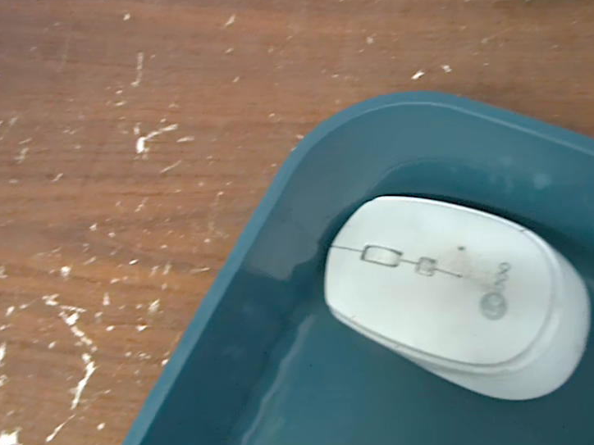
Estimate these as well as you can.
Q: I'd like to know the width of the white mouse located at x=450, y=285. Give it in centimetres.
A: roughly 5.8 cm
Q: Checking: how far is the white mouse located at x=450, y=285 from my camera right now (centimetres)?
A: roughly 19.6 cm
Q: What does the white mouse located at x=450, y=285 measure lengthwise (centimetres)?
A: roughly 9.6 cm
